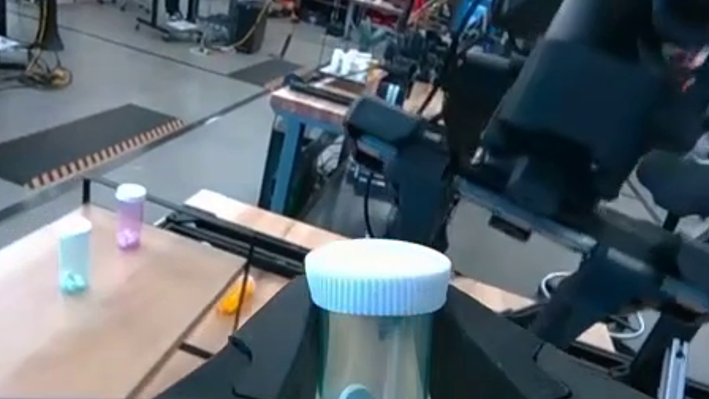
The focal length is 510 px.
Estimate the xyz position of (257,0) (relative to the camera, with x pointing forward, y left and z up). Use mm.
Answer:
(5608, 1070, 2171)

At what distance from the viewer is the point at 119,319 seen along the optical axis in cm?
41.4

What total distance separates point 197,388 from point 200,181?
2965 mm

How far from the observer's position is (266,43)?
5.93 meters

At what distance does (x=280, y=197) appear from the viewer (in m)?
1.99

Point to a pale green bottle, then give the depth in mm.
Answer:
[367,376], 90 mm

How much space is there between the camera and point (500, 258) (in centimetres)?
286.2

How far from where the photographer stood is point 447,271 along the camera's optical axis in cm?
9.3

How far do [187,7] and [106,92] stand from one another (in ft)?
7.43

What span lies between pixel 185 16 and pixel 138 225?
5.80 m

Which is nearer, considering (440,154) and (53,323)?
(440,154)

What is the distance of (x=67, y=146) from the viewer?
2.89 meters

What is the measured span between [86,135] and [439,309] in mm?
3447

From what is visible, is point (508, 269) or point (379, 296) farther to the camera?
point (508, 269)

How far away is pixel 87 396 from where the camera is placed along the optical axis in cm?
33.9

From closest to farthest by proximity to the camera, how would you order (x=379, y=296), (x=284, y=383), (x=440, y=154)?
(x=284, y=383), (x=379, y=296), (x=440, y=154)

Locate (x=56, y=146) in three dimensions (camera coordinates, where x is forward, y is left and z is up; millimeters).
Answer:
(2856, 1713, 304)

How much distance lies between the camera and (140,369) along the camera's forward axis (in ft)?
1.22
